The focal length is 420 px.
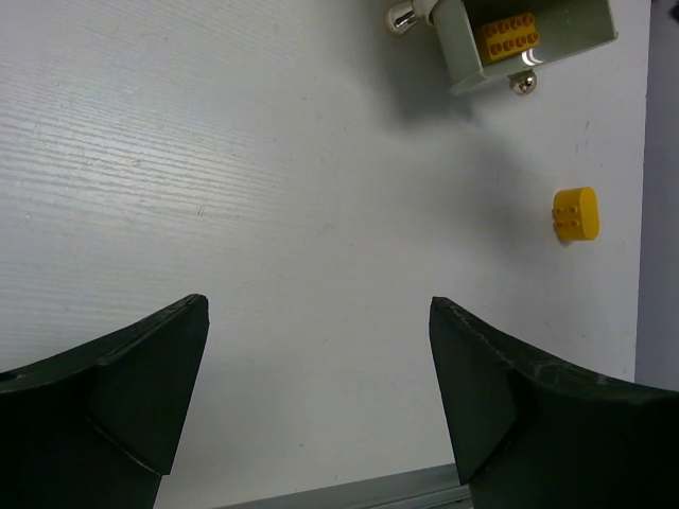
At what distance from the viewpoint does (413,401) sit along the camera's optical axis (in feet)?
1.248

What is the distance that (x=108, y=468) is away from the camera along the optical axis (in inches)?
3.36

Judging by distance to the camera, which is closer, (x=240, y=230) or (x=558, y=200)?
(x=240, y=230)

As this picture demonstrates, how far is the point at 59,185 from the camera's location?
0.240 m

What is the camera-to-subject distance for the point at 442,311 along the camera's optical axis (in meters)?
0.130

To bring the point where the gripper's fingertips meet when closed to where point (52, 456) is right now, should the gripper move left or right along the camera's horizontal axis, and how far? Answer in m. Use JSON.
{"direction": "left", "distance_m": 0.041}

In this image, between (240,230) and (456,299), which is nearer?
(240,230)

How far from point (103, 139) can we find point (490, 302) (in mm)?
377

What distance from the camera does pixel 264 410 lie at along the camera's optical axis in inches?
12.01

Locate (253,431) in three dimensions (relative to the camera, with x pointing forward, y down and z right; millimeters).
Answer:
(300, 125, -57)

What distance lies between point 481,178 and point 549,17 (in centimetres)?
16.6

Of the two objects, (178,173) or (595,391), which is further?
(178,173)

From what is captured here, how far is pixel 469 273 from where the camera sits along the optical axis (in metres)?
0.420

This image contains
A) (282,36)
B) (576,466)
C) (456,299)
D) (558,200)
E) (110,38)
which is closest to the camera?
(576,466)

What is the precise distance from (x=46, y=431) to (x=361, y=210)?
0.301 metres

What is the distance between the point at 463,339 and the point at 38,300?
0.776ft

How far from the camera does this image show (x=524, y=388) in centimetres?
7.4

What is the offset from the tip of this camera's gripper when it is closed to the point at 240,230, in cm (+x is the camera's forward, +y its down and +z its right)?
(14.7, -3.7, -5.9)

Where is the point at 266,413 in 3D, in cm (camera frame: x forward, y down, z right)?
(30.6, 11.4, -4.8)

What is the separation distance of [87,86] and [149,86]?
1.38 inches

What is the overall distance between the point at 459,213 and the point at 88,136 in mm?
321

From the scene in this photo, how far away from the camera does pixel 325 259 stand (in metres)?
0.332

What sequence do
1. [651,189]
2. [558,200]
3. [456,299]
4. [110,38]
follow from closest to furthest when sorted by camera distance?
1. [110,38]
2. [456,299]
3. [558,200]
4. [651,189]

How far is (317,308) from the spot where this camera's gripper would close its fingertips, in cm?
18.1

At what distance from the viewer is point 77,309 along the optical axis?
9.60 inches

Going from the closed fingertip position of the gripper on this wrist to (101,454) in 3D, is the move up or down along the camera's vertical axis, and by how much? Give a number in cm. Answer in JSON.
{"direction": "down", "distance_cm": 2.3}

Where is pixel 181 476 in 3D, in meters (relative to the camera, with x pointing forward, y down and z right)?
(0.274, 0.145, -0.099)
